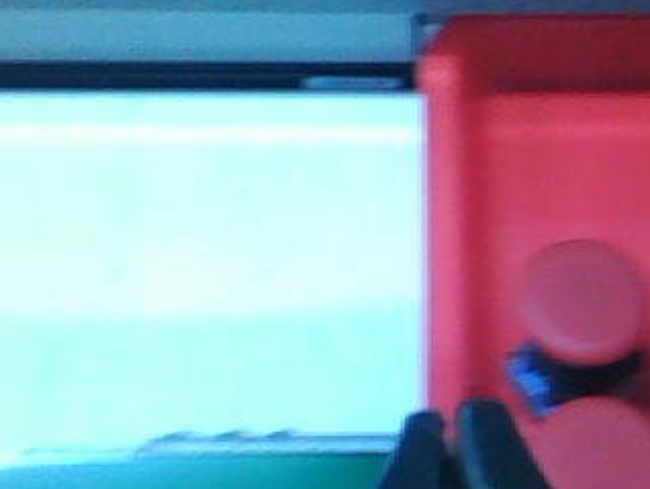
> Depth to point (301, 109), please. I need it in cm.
It's 41.4 cm away.
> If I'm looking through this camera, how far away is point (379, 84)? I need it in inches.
The camera is 16.4 in from point (379, 84).
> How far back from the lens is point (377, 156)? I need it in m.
Estimated at 0.398 m.
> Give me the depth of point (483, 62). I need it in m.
Roughly 0.389 m from the viewpoint.
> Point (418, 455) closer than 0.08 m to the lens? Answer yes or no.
no
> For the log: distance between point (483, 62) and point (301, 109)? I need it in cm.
The distance is about 7.7 cm.
